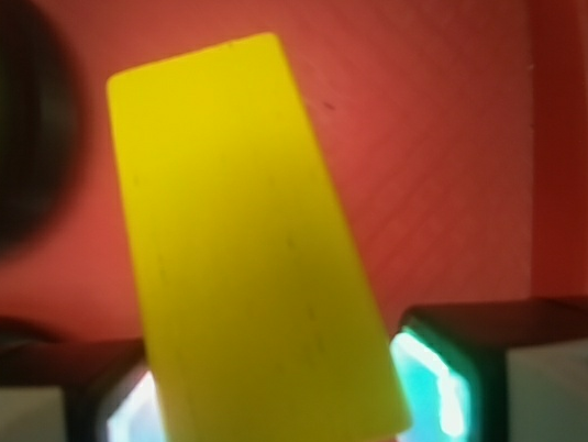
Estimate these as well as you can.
Seen from the camera, point [4, 114] lies at a depth of eight centimetres.
The camera sees point [84, 235] at a depth of ten centimetres.
The camera is separated from point [408, 120] by eleven centimetres.
